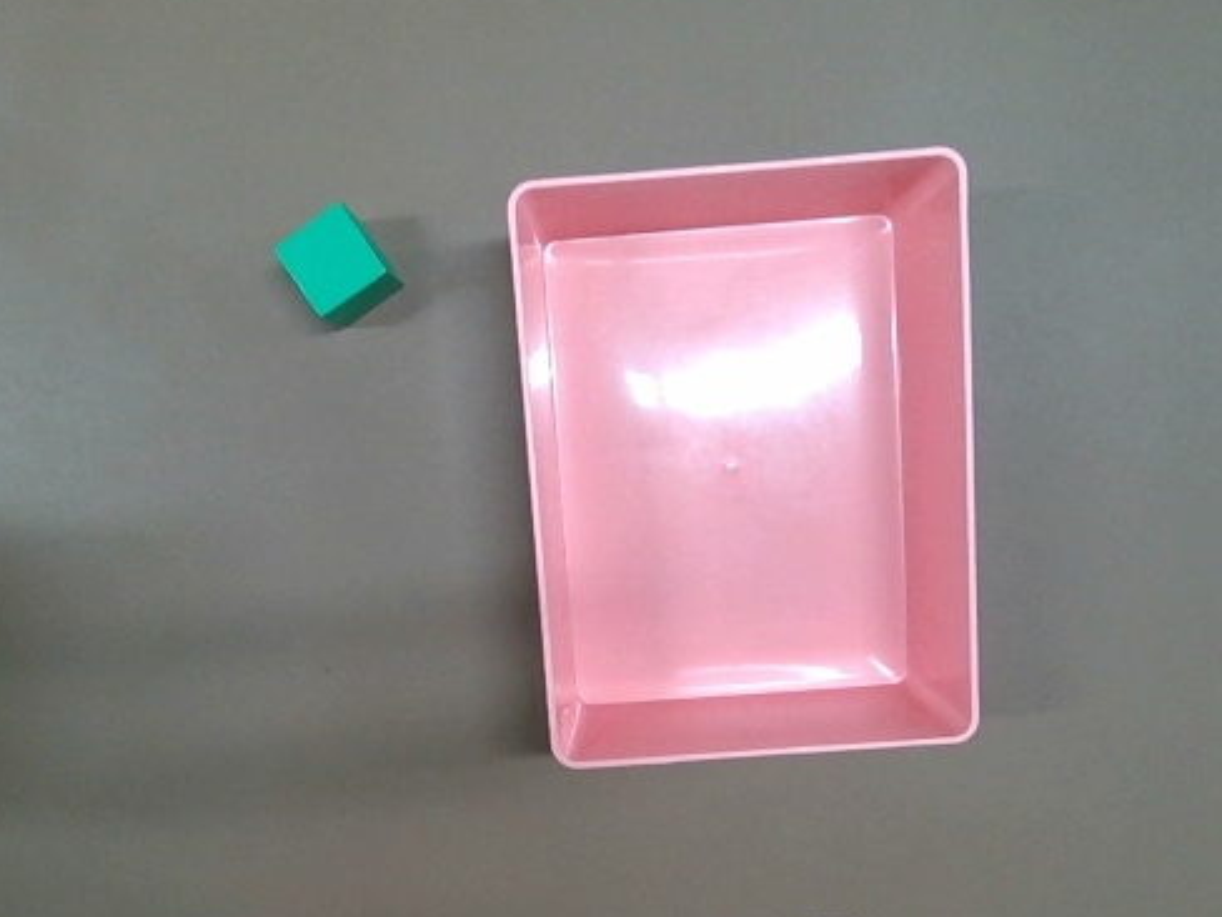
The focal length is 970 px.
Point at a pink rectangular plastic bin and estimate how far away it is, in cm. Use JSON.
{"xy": [744, 334], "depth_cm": 60.9}
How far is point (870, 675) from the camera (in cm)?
63.9
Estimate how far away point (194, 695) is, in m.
0.651
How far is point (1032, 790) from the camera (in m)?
0.646
